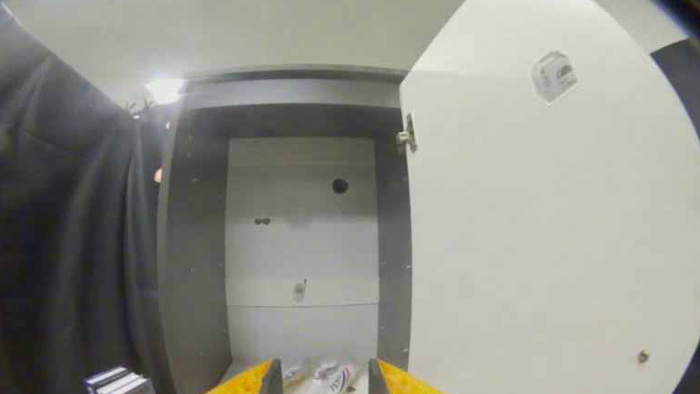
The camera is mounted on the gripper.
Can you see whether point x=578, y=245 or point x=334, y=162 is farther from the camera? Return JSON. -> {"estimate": "point x=334, y=162"}
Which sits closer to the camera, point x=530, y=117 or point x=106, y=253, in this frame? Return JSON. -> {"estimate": "point x=530, y=117"}
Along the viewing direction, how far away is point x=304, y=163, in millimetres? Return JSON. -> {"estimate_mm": 705}
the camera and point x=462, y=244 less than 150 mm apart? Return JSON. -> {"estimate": false}
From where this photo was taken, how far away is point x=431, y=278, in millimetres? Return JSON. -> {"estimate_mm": 354}
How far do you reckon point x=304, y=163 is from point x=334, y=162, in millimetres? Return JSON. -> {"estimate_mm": 72}
